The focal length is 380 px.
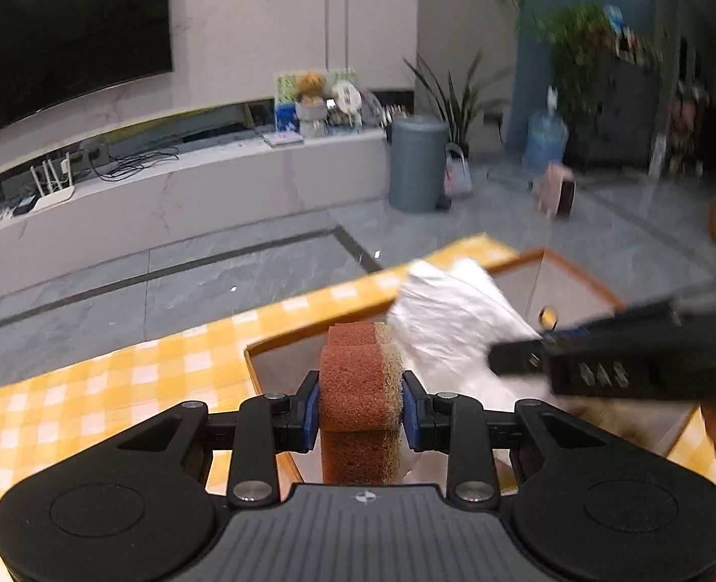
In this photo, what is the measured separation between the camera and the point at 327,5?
1.362 metres

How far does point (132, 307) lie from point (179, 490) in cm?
128.5

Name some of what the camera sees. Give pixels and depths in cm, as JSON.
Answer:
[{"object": "brown sponge", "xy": [360, 388], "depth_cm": 12.6}, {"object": "yellow checked tablecloth", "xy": [85, 408], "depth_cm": 30.2}]

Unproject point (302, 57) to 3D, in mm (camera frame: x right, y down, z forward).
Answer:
(-257, -1061, 1473)

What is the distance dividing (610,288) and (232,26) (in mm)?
1842

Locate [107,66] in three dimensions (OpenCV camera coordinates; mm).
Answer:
(-994, -884, 1049)

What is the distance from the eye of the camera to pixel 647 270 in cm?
126.2

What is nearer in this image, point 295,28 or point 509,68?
point 295,28

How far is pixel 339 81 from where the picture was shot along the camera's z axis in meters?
1.591

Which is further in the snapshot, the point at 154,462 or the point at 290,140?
the point at 290,140

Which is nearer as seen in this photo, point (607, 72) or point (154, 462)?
point (154, 462)

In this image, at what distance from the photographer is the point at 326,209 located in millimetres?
1666

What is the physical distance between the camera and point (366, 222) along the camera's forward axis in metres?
1.563

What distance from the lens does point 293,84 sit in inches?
59.47

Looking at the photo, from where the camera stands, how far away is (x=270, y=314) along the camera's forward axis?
42.9 cm

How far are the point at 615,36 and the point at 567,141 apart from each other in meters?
1.017

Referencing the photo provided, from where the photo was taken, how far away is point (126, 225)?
1315 mm

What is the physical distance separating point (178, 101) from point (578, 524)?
1.767m
